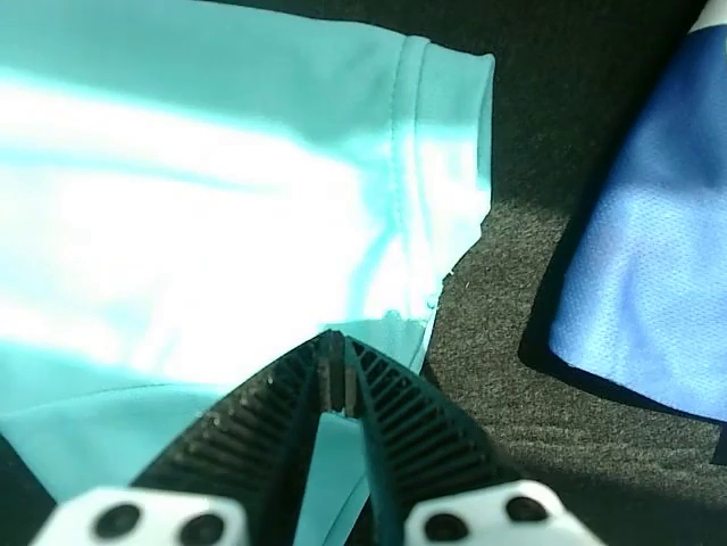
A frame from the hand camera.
If I'm looking through this camera, how far away is the surface at (698,179)? In millimeters, please. -> 148 mm
400 mm — is the surface at (414,118) closer than that to the camera? -> Yes
Can you tell if the surface at (239,36) is closer to the camera than the surface at (142,507)? -> No
